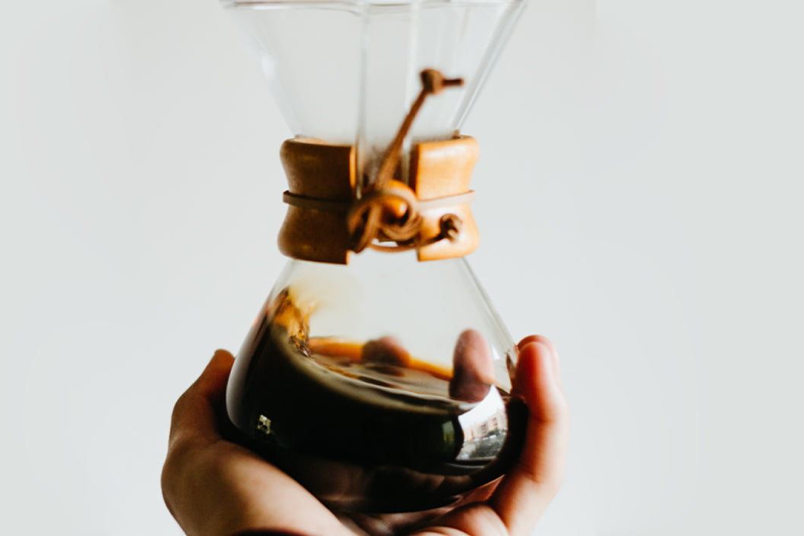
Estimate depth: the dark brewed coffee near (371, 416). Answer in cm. 56.0 cm
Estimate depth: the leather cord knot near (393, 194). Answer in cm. 54.8 cm
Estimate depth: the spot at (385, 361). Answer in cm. 57.8 cm
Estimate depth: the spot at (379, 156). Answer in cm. 56.4 cm
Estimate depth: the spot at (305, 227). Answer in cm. 57.3 cm
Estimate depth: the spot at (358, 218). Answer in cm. 54.9 cm
